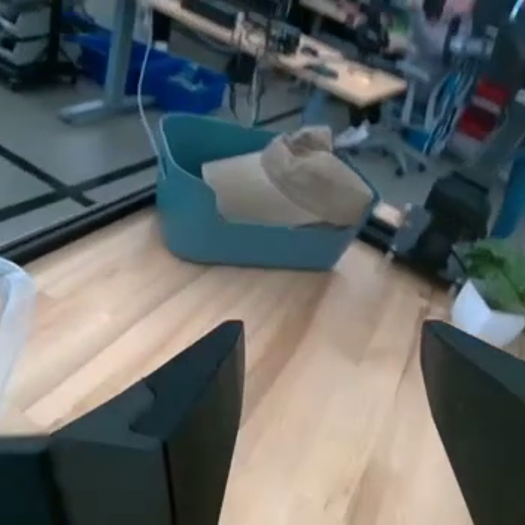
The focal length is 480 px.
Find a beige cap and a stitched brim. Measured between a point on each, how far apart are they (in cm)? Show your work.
Beige cap: at (285, 184), depth ≈ 58.9 cm
Stitched brim: at (249, 199), depth ≈ 57.6 cm
Gap across the image ≈ 4.7 cm
Depth gap = 58.9 - 57.6 = 1.3 cm
Distance = sqrt(gap across the image^2 + depth gap^2) = sqrt(4.7^2 + 1.3^2) = 4.9 cm
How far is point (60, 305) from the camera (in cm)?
46.4
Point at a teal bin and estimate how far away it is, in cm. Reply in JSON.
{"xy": [200, 139], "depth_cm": 65.7}
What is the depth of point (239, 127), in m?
0.67
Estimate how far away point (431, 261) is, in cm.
74.7
